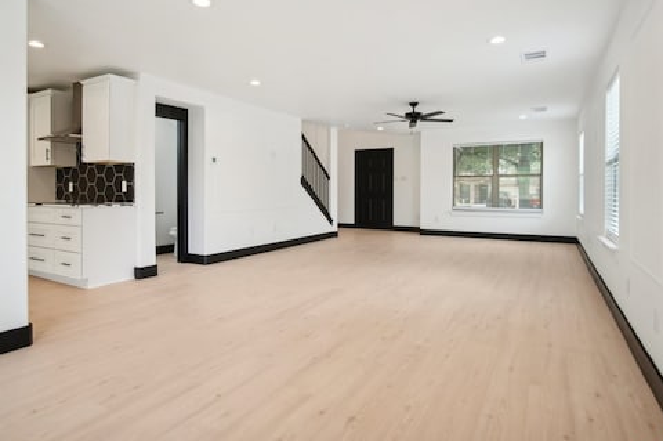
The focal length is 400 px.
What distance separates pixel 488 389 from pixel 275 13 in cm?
312

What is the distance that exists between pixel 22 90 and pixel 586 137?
7.03 meters

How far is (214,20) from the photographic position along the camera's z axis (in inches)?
131

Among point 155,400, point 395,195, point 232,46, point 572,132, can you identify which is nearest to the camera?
point 155,400

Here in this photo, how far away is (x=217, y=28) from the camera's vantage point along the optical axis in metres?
3.50

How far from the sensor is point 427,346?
2.99m

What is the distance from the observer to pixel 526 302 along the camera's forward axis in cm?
423

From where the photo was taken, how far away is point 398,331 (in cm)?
330

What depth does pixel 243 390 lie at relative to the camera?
2.30 meters

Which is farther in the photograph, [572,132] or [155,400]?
[572,132]

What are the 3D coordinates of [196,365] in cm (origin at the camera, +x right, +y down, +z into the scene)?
(-87, 93, 261)

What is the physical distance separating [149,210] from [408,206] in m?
7.36

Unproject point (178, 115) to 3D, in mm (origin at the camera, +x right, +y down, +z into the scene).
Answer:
(-2341, -1617, 5905)

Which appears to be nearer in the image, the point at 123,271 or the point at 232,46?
the point at 232,46

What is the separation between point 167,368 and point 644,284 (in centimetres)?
308

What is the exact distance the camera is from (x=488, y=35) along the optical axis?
3.70m

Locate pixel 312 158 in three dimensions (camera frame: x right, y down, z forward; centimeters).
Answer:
(-47, -155, 968)

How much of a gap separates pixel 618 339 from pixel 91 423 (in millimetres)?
3567

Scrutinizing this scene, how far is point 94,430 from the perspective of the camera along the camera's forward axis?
1.90 metres

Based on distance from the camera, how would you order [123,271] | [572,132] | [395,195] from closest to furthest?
[123,271]
[572,132]
[395,195]

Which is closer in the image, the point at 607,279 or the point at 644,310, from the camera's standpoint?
the point at 644,310

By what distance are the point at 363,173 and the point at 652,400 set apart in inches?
375

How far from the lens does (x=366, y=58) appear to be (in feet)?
14.4
